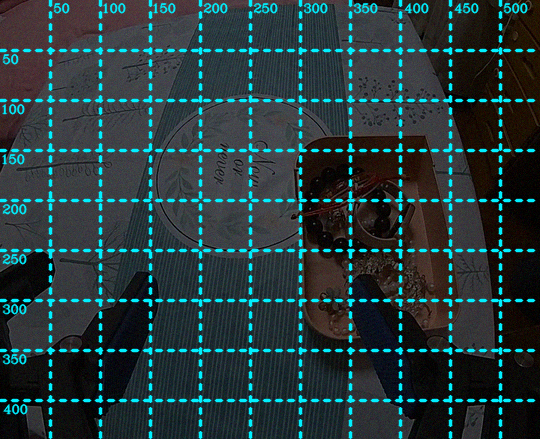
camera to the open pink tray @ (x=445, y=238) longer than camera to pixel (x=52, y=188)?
no
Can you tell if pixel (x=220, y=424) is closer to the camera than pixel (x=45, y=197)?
yes
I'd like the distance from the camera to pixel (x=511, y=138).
0.808 m
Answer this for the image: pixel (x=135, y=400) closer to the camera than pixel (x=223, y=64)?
yes
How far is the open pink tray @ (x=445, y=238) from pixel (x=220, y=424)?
0.250 m
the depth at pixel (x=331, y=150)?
0.295 m
